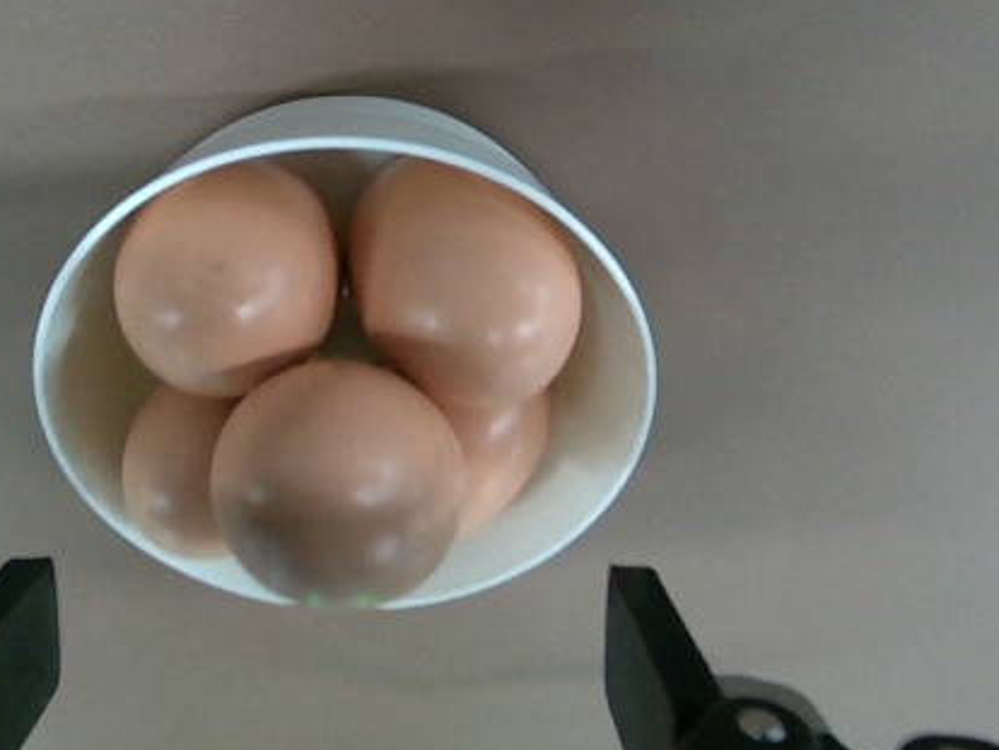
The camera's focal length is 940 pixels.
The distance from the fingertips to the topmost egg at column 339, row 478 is 2 cm.
